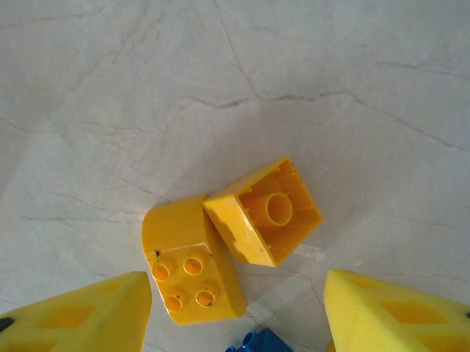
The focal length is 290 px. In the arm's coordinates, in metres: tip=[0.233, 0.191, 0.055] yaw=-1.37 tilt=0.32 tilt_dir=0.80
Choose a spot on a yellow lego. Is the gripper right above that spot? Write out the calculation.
Yellow lego: pixel (263, 214)
Going straight down, the gripper lands at: (246, 254)
Offset right in the image ≈ 0.007 m
Offset up in the image ≈ 0.018 m
Image right, in the arm's axes = (cos(yaw), sin(yaw)) = (cos(-1.37), sin(-1.37)) = (0.199, -0.980)
Image up, in the arm's axes = (-sin(yaw), cos(yaw)) = (0.980, 0.199)
Move = offset right · image right + offset up · image up = 0.007 · (0.199, -0.980) + 0.018 · (0.980, 0.199) = (0.019, -0.003) m
Target = tip + move = (0.233, 0.191) + (0.019, -0.003) = (0.252, 0.188) m
Length of the move = √(0.019² + (-0.003)²) = 0.019 m
Lined up (within 0.02 m)? 0.019 < 0.02, so yes
